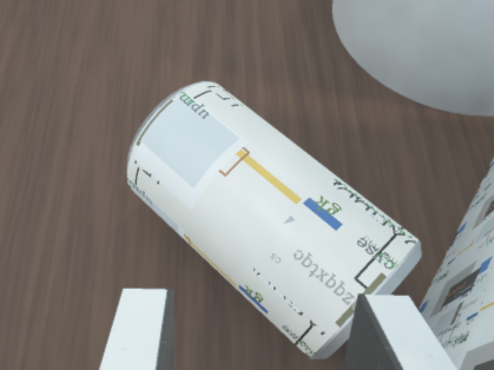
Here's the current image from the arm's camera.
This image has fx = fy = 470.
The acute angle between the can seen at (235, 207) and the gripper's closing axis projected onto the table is 44 degrees.
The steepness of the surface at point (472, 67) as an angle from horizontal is 83 degrees.
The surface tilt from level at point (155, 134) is 35 degrees.
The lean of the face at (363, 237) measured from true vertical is 85 degrees.
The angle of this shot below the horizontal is 57 degrees.
